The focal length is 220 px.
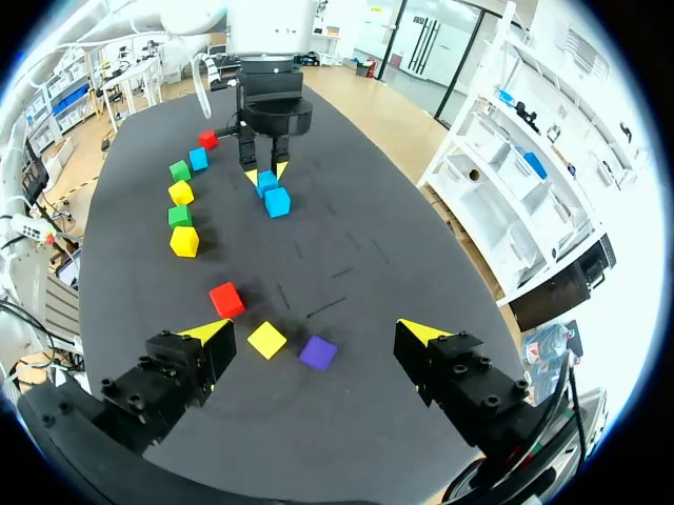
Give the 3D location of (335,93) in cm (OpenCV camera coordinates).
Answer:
(15.1, -196.1, 236.9)

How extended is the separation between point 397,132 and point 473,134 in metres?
1.169

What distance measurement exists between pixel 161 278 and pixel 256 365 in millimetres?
175

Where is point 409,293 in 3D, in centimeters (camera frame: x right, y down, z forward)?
(12.5, 7.0, 30.5)

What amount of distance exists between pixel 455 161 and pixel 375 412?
1623 mm

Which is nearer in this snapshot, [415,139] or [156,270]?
[156,270]

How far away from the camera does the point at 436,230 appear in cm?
38.3

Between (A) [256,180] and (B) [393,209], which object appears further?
(B) [393,209]

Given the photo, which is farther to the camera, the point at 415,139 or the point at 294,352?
the point at 415,139

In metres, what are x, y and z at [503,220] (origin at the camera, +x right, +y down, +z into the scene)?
(1.474, -0.207, 1.373)

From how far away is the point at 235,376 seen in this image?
208 mm

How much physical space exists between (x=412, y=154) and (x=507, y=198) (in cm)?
113.0

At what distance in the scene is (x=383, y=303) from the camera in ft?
0.951

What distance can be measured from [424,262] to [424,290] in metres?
0.051

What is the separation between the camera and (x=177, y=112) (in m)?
0.468

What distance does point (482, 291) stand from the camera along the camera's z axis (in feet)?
1.085

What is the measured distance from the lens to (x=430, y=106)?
2839mm

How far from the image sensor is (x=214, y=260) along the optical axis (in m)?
0.277

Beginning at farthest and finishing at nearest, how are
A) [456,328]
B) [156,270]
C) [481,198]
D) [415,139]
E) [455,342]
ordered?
[415,139] > [481,198] > [456,328] > [156,270] > [455,342]

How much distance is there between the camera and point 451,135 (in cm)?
117.2

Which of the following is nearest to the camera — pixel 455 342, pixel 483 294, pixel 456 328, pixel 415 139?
pixel 455 342

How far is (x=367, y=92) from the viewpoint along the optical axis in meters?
2.639

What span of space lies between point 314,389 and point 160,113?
0.804 m
